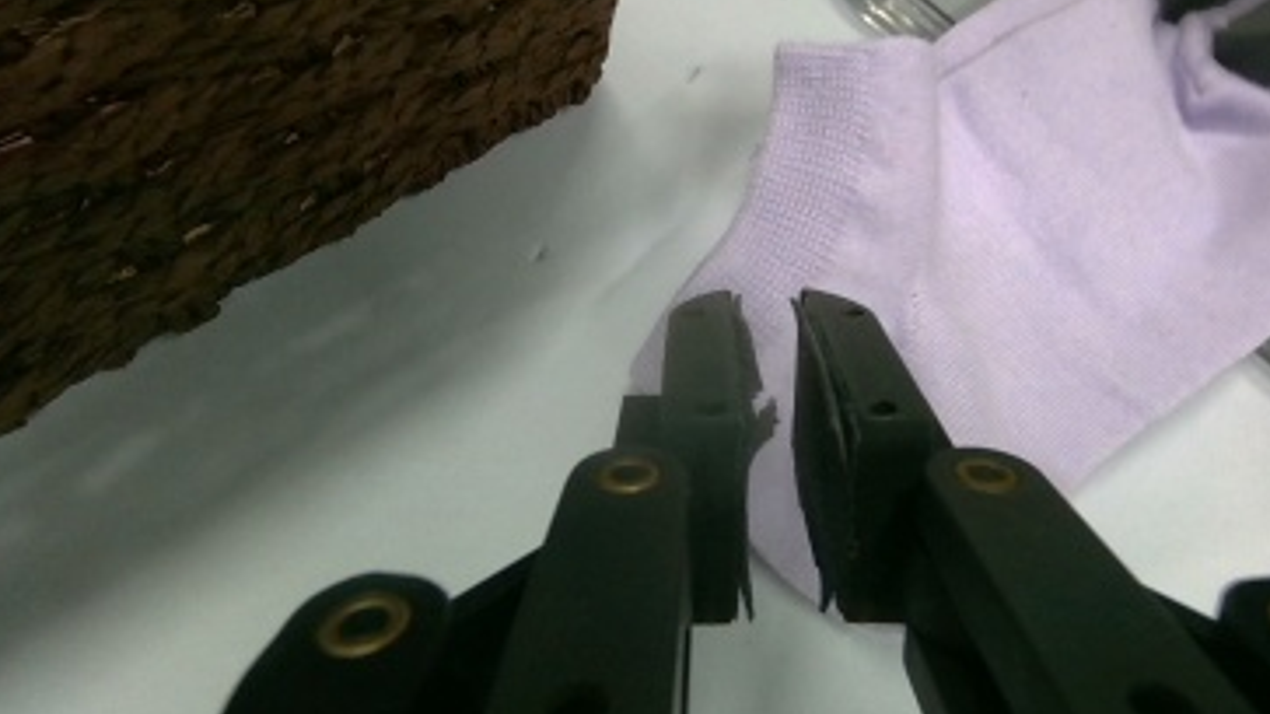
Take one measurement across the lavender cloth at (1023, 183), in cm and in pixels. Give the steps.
Real size ≈ 9.5 cm
Opposite edges: (958, 24), (1129, 438)
Size in pixels = √((1129 - 958)² + (438 - 24)²) = 448 px
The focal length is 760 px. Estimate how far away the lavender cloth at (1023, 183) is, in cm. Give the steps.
Depth = focal length · real size / size in pixels = 760 · 9.5 / 448 = 16.1 cm
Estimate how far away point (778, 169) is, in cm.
10.8
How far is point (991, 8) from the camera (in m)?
0.174
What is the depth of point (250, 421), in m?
0.117
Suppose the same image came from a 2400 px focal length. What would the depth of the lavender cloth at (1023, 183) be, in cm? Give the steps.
Depth = focal length · real size / size in pixels = 2400 · 9.5 / 448 = 50.9 cm
